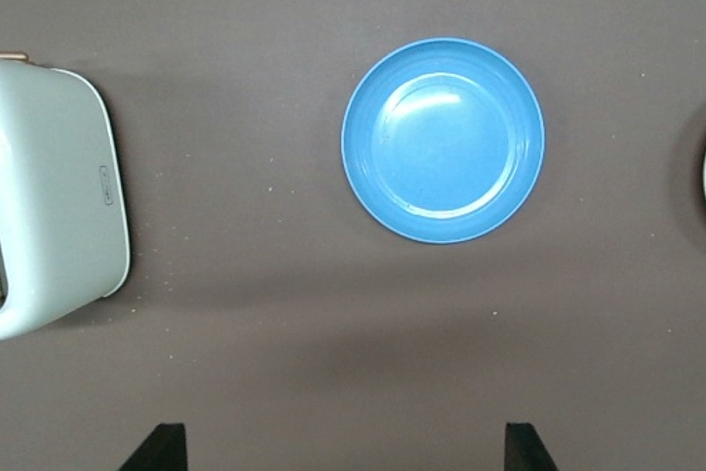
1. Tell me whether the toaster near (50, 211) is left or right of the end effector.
left
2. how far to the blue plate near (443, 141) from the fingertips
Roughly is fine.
0.41 metres
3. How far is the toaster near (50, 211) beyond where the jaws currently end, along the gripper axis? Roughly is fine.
0.27 metres
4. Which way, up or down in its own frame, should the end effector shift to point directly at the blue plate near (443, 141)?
up
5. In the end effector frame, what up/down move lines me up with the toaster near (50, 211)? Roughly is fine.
up 0.05 metres
